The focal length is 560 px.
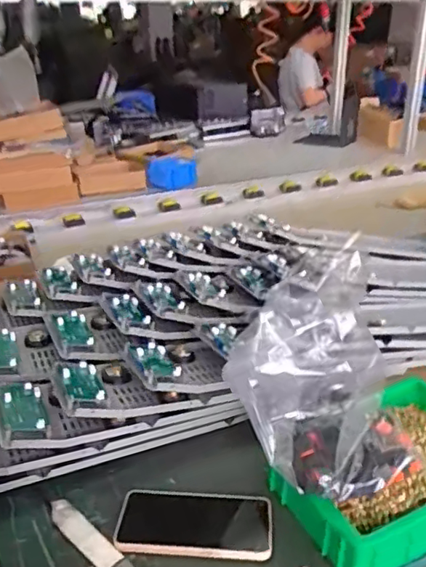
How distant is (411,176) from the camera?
2017mm

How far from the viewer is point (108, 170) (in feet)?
5.321

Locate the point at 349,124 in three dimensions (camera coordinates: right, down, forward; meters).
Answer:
(0.566, -0.660, 2.367)

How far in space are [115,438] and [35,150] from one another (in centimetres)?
98.5

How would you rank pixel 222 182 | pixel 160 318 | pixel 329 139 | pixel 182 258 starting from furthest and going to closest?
pixel 329 139
pixel 222 182
pixel 182 258
pixel 160 318

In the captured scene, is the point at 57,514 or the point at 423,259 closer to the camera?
the point at 57,514

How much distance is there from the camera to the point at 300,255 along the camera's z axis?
1023 mm

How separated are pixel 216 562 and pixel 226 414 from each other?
7.51 inches

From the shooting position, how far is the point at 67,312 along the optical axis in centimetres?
84.3

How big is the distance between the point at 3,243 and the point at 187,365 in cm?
80.4

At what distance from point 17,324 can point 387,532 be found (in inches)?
23.60

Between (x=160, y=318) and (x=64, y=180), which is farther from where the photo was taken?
(x=64, y=180)

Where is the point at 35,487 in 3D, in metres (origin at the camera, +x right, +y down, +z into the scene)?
(-0.196, 0.226, 0.618)

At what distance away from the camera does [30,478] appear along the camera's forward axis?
2.013 ft

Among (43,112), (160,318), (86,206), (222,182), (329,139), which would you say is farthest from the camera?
(329,139)

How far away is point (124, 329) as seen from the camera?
0.762 metres

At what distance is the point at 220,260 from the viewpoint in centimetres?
96.7

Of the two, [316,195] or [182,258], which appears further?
[316,195]

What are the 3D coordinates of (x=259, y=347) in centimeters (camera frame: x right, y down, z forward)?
(4.5, 6.2, 54.5)

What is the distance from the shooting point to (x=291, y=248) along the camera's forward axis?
1034 millimetres

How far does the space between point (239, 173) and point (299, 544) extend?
51.61 inches

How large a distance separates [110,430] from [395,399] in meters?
0.347

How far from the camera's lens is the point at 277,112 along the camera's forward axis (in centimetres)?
239.3
